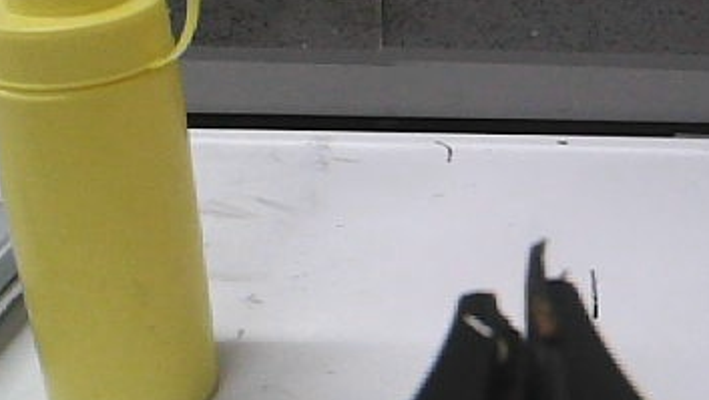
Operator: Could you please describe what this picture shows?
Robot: A yellow squeeze-style bottle stands on a marked white surface, with dark gripper fingers in the foreground and a speckled grey area behind.
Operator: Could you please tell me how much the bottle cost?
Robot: Sorry, the photo can't show that.
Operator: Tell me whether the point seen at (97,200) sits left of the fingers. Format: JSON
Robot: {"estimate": true}
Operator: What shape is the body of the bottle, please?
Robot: The body of the bottle is roughly cylindrical.
